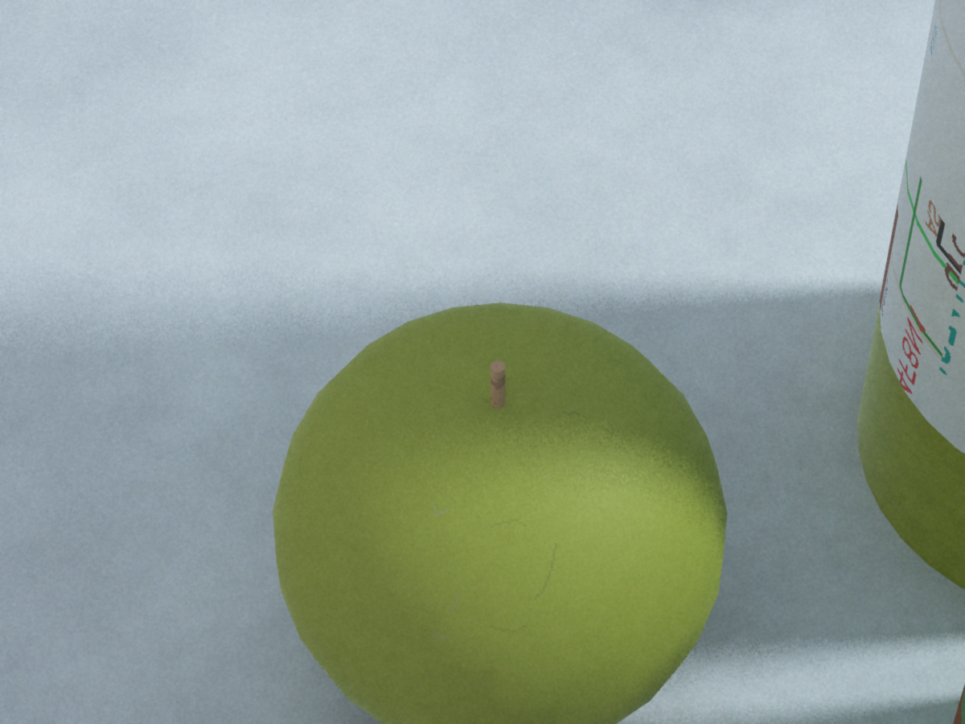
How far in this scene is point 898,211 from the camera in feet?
1.459

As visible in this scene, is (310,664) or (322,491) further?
(310,664)

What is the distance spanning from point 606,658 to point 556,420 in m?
0.042

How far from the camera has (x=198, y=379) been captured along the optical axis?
510 mm

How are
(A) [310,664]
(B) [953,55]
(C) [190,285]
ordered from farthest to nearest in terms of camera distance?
1. (C) [190,285]
2. (A) [310,664]
3. (B) [953,55]

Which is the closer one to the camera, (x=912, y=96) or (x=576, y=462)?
(x=576, y=462)

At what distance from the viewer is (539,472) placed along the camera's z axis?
40.3 cm

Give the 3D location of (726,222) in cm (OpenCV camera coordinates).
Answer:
(5.5, -3.1, 53.5)

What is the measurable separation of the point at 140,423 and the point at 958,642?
174 millimetres

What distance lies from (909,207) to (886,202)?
4.23 inches

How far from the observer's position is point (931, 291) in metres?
0.430

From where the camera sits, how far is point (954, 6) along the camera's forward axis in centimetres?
39.0

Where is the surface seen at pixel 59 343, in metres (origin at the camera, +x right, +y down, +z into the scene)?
(-0.091, -0.004, 0.516)

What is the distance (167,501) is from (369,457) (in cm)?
9.4

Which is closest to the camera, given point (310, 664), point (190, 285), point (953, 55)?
point (953, 55)

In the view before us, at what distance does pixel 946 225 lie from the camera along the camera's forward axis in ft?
1.361

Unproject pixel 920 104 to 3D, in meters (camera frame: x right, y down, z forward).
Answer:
(0.077, -0.045, 0.420)

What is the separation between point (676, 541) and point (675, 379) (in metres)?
0.101

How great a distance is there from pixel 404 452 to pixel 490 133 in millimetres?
162

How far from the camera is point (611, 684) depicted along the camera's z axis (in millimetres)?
413

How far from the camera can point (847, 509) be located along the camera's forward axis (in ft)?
1.598

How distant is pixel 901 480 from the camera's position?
0.472 metres
